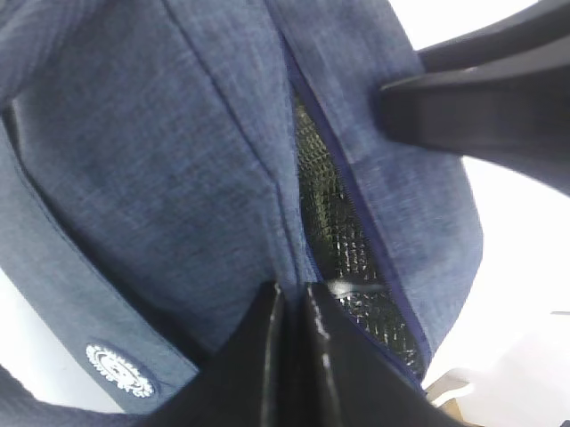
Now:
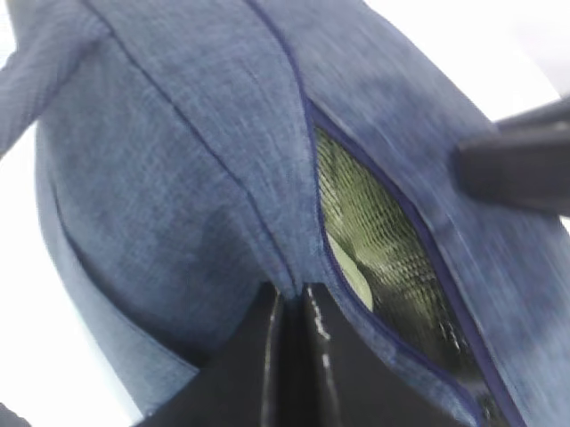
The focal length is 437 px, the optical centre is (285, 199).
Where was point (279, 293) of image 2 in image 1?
on the gripper
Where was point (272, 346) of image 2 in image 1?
on the gripper
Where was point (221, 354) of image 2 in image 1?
on the gripper
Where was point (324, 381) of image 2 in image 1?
on the gripper
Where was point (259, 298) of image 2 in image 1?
on the gripper
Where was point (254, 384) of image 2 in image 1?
on the gripper
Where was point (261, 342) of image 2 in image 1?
on the gripper
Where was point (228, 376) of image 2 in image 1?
on the gripper
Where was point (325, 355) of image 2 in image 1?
on the gripper
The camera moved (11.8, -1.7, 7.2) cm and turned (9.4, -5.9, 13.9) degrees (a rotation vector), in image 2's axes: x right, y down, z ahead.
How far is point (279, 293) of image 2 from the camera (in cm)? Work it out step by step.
Same point in image 1: it moves with the camera, so can't triangulate
Depth: about 10.7 cm
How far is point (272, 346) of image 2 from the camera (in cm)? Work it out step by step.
Same point in image 1: it moves with the camera, so can't triangulate
Depth: about 8.5 cm
